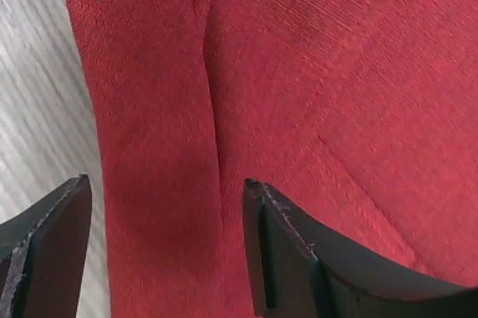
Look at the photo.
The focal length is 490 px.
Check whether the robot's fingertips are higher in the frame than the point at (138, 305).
Yes
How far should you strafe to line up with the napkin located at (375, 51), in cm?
Right: 8.2 cm
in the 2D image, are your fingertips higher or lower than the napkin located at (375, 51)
Lower
